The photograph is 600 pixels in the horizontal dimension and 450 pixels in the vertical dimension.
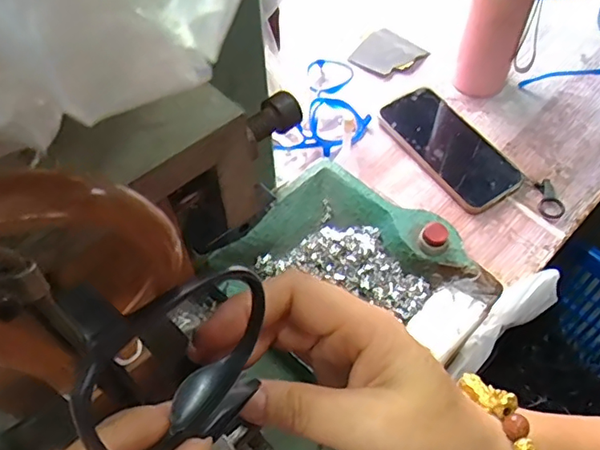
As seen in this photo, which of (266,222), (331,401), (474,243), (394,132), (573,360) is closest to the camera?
(331,401)

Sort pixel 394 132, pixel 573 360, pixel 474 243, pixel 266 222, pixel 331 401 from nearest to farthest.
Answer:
pixel 331 401, pixel 266 222, pixel 474 243, pixel 394 132, pixel 573 360

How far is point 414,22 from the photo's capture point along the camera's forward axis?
647mm

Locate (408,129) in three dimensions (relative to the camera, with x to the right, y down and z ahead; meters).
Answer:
(0.117, -0.102, 0.567)

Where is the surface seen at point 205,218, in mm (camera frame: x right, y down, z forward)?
(-60, -4, 358)

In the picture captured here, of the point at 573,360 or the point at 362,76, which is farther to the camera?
the point at 573,360

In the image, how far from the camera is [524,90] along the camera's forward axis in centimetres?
61.8

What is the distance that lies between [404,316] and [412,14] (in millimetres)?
412

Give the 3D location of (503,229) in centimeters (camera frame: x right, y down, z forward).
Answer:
(19.9, 0.4, 50.8)

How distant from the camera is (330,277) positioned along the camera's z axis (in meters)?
0.41

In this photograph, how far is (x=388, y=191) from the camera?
54.4 centimetres

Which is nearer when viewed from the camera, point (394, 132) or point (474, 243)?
point (474, 243)

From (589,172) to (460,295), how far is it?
0.26 meters

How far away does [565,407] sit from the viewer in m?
0.77

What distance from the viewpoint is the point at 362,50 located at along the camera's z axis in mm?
642

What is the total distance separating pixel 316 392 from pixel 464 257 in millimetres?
225

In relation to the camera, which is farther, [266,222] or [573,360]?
[573,360]

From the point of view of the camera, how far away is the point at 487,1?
0.52 meters

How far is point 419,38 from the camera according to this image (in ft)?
2.15

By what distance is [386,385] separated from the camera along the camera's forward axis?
8.48 inches

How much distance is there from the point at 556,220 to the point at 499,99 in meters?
0.18

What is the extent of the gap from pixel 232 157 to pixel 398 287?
275 millimetres

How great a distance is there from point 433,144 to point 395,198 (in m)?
0.07
